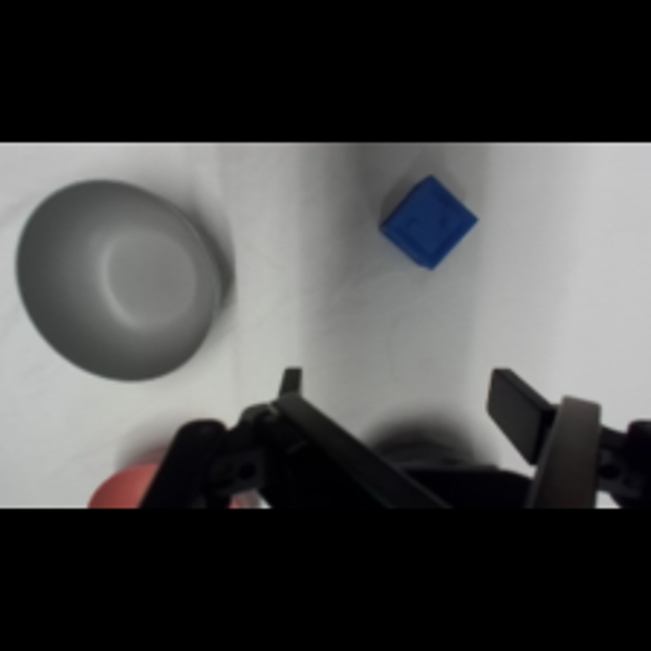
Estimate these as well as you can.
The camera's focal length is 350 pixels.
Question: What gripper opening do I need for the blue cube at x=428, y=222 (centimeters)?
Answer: approx. 5.9 centimeters

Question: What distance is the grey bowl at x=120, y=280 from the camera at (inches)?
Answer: approx. 14.0 inches

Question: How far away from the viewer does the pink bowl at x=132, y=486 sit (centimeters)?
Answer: approx. 39.9 centimeters

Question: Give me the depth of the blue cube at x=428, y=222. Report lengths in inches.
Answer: approx. 11.6 inches

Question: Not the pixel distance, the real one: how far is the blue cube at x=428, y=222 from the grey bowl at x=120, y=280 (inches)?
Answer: approx. 12.0 inches

